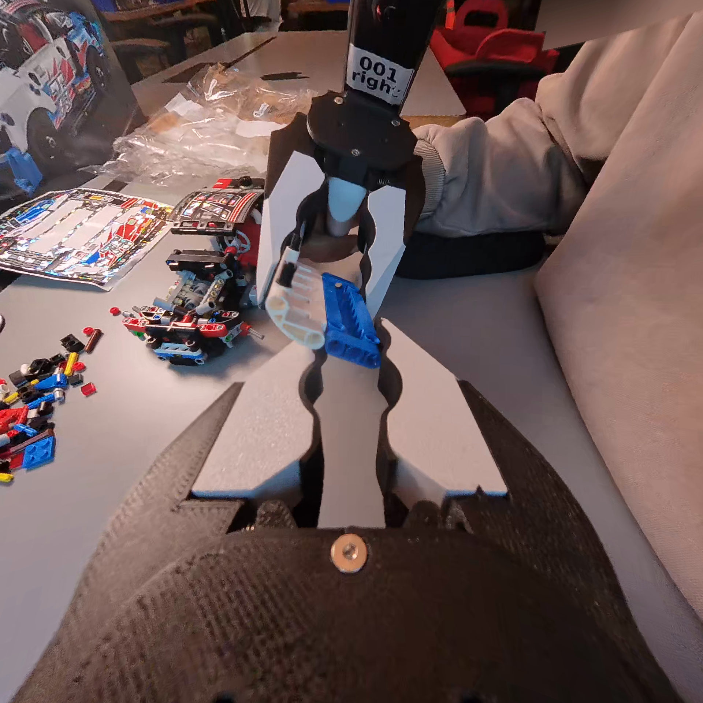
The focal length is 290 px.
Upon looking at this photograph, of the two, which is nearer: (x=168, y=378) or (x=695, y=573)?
(x=695, y=573)

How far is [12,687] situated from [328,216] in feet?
1.006

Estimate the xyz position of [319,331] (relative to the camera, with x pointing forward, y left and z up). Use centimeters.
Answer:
(10.5, 1.2, 0.7)

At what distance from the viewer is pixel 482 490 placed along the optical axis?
0.211ft

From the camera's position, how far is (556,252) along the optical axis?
250 millimetres

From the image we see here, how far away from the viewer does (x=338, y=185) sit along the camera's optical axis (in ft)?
0.676

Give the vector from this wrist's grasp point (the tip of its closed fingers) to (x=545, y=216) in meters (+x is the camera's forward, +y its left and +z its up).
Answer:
(0.149, -0.198, 0.124)

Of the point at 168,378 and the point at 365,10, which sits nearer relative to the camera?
the point at 365,10

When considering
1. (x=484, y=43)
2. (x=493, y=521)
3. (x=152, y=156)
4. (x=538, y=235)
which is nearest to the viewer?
(x=493, y=521)

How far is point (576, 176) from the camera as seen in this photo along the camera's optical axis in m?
0.278

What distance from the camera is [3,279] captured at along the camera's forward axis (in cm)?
32.3

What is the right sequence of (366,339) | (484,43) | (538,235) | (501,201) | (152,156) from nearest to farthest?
(366,339), (501,201), (538,235), (152,156), (484,43)

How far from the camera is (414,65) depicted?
0.169 meters

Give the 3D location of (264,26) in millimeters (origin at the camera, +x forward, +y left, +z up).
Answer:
(2054, 608, 2263)

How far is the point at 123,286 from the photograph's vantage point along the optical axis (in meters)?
0.313

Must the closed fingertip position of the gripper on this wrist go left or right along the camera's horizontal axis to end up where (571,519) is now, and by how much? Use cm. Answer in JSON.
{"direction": "right", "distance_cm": 4.4}

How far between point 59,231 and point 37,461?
286mm

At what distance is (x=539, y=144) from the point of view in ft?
0.889

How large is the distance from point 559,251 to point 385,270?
173mm

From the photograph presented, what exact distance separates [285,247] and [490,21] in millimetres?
1494

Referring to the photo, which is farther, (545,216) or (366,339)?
(545,216)

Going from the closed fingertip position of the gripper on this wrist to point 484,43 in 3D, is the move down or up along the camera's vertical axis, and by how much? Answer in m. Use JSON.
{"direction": "up", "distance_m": 0.768}

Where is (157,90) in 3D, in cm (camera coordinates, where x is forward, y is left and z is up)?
(68.7, 45.2, 60.9)

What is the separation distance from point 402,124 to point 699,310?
208mm

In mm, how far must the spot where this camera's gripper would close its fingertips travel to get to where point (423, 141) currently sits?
217

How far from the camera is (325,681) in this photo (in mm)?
38

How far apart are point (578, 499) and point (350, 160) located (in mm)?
254
